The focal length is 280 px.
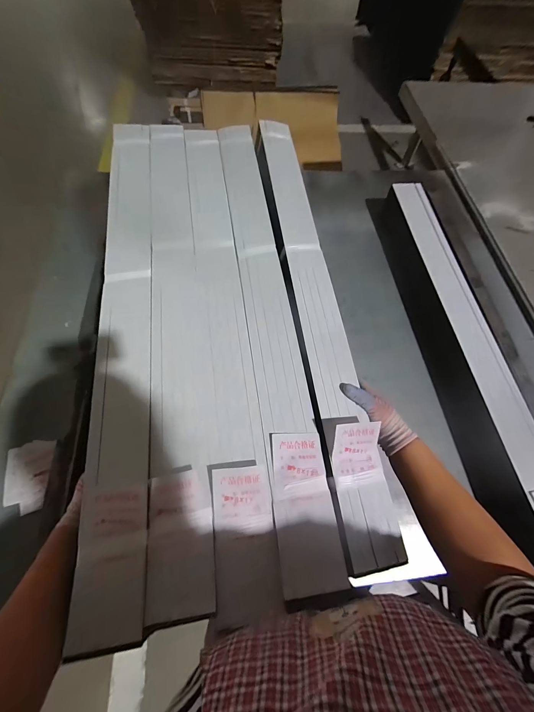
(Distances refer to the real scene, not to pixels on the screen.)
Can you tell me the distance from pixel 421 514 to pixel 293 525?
0.683 feet

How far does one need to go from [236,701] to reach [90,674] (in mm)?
1308

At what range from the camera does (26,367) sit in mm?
599

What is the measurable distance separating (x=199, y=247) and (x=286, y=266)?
0.189 meters

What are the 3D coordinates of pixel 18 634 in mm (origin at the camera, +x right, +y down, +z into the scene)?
(-274, 307, 310)

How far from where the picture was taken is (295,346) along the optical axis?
51.1 cm

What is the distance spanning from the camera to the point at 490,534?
14.92 inches

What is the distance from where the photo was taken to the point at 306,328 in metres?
0.525

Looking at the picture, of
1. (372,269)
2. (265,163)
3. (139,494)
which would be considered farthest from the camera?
(372,269)

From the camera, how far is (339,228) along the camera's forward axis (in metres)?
0.857

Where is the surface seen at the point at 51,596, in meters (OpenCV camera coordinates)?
(-0.265, 0.296, 0.346)

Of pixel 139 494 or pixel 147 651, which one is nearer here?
pixel 139 494

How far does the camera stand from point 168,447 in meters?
0.422

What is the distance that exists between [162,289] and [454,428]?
69.1 cm

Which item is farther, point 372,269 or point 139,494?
point 372,269

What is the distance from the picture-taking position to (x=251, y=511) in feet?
1.295

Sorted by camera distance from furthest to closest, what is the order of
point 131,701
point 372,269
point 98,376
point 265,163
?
point 131,701 > point 372,269 > point 265,163 > point 98,376

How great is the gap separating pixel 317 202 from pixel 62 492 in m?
0.995

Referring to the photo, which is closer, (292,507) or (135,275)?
(292,507)

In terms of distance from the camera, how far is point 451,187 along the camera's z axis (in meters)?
0.998

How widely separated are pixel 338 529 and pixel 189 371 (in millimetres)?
327

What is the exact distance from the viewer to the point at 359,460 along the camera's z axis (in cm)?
43.8

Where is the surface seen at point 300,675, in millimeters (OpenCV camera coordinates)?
(28, 271, 238)
